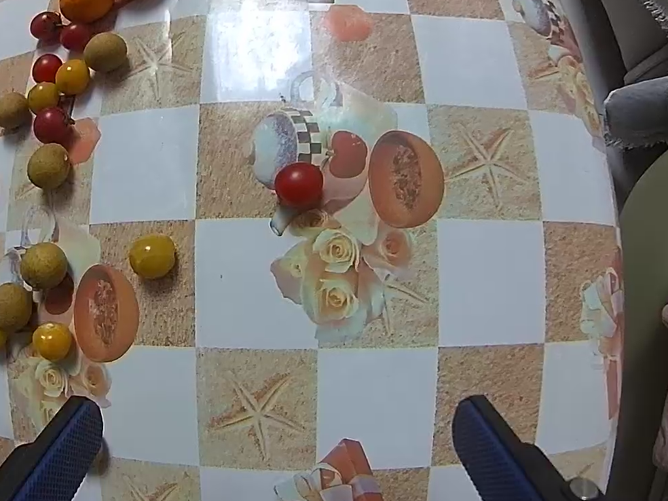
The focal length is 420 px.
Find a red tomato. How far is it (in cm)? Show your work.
Location: (299, 184)
Opposite edges: (274, 185), (322, 185)
Size in pixels = 322 - 274 = 48 px
Actual size ≈ 2.3 cm
Distance = focal length * actual size / size in pixels = 420 * 2.3 / 48 = 20.1 cm
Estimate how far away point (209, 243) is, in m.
0.213
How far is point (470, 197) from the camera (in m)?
0.203
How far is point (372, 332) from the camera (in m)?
0.206
